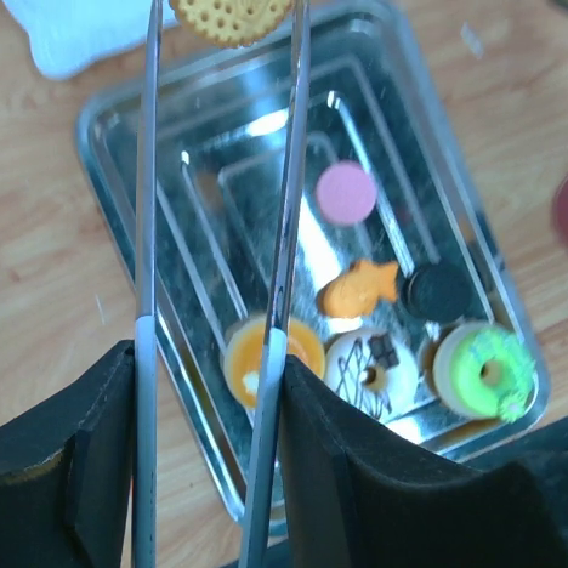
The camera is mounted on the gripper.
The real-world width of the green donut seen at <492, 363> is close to 6 cm.
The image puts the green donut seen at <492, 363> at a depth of 37 cm.
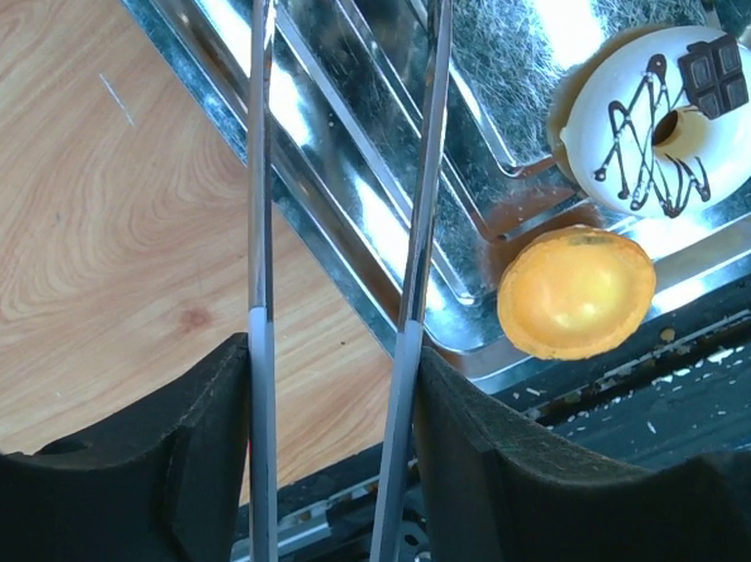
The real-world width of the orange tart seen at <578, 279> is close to 6 cm.
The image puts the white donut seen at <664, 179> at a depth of 19 cm.
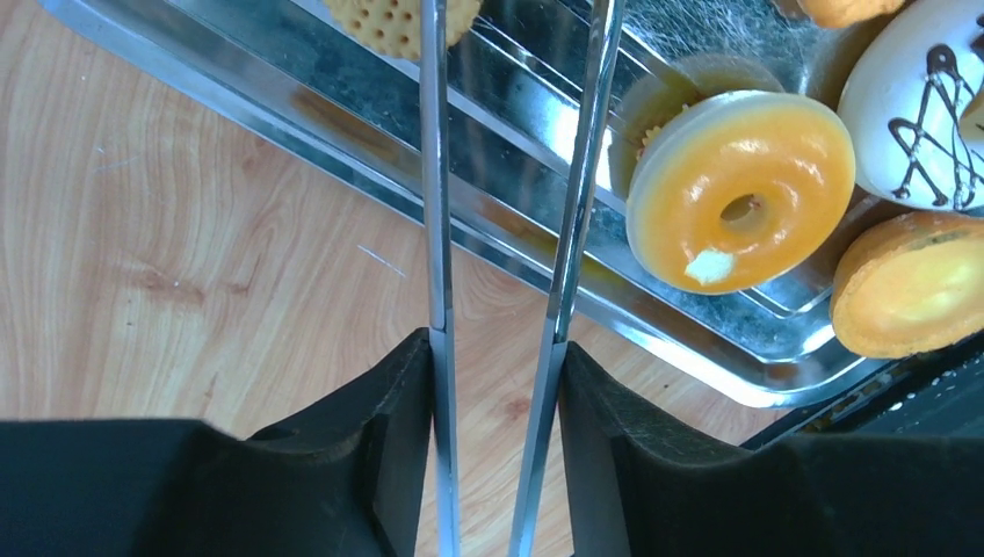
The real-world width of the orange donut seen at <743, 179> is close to 7 cm.
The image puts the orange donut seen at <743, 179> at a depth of 15 cm.
